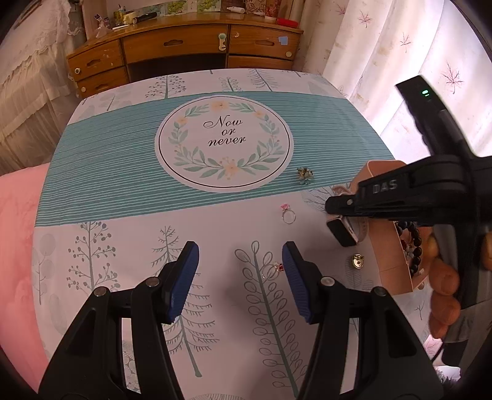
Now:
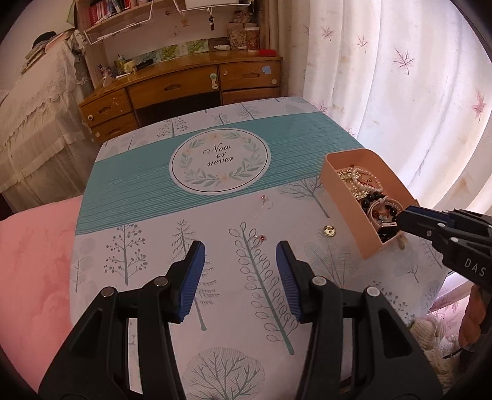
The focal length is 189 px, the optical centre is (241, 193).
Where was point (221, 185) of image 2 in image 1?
[226, 178]
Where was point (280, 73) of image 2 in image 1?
[297, 46]
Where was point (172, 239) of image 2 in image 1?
[152, 255]
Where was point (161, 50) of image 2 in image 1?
[167, 4]
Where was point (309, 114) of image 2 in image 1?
[335, 99]
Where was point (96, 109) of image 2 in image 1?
[84, 61]
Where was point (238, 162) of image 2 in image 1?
[251, 147]
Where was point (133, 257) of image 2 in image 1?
[101, 272]
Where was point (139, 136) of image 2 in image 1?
[123, 95]
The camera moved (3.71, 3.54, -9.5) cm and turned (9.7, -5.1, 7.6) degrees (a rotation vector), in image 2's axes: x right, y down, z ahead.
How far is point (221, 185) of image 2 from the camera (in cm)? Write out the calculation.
Match in image 1: (226, 178)
Lens distortion: small
Corrected for the turn = (226, 178) rotated by (-9.7, 5.1, -7.6) degrees = (243, 211)
Disparity in y = 211 - 185 = 26 px
Pixels from centre = 211 - 193 = 18 px
Depth = (focal length * move down - pixels from centre * move ahead) / disparity = (189 * 3.54 - 18 * (-9.5)) / 26 = (669.06 - (-171)) / 26 = 840.06 / 26 = 32.3 cm
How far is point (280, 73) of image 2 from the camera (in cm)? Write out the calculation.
Match in image 1: (297, 46)
Lens distortion: too large to triangulate
Depth ≈ 88.1 cm
